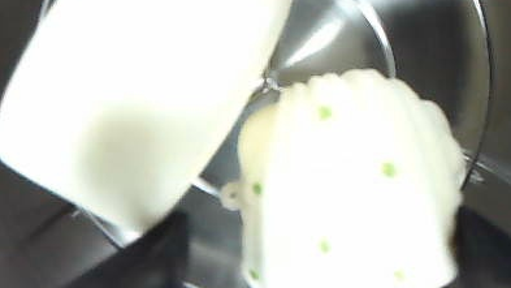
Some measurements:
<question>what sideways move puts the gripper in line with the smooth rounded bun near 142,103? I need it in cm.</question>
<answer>left 3.2 cm</answer>
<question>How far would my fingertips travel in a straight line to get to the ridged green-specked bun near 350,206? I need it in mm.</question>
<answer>16 mm</answer>
